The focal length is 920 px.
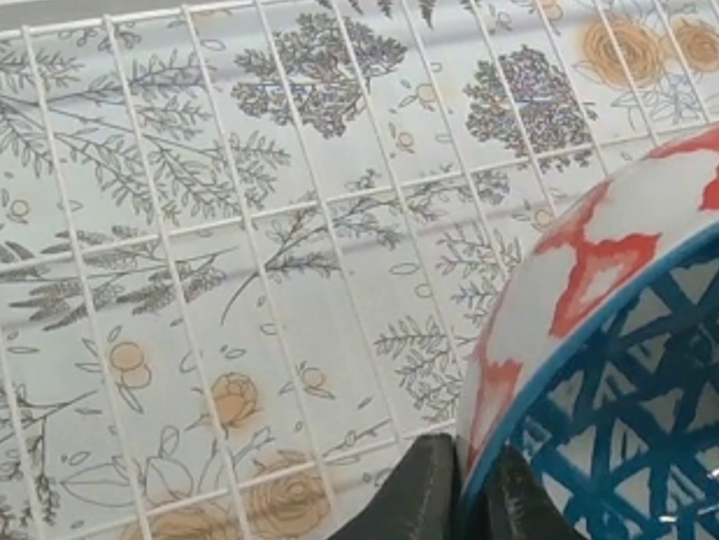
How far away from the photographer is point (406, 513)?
0.349 feet

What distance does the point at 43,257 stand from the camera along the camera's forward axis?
1.099 ft

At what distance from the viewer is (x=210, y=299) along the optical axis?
1.107ft

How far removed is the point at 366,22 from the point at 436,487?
31.2 cm

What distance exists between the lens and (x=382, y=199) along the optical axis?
0.365 meters

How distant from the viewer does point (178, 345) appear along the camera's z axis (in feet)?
1.077

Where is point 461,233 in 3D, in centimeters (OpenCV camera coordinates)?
(4.1, -1.4, 36.3)

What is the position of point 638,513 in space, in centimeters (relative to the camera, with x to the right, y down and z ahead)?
(5.8, 5.0, 18.1)

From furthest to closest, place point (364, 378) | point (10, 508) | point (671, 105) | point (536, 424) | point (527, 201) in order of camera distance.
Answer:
1. point (671, 105)
2. point (527, 201)
3. point (364, 378)
4. point (10, 508)
5. point (536, 424)

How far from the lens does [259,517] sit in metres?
0.306

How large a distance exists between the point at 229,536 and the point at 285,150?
0.150 metres

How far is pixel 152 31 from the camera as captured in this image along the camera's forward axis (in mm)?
383

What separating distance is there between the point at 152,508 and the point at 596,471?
0.173 m

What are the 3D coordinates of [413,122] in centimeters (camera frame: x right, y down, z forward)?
(2.3, -6.0, 38.2)

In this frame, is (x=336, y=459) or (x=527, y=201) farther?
(x=527, y=201)

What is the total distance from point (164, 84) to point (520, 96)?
146 mm

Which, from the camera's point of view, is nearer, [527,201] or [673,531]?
[673,531]

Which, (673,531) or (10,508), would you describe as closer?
(673,531)

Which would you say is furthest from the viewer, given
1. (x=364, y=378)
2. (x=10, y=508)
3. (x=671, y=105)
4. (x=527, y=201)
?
(x=671, y=105)

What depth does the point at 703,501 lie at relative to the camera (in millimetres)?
183

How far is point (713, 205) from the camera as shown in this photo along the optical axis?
109 mm

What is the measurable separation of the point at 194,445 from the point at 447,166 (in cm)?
15.0

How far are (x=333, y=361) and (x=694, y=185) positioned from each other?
228 millimetres
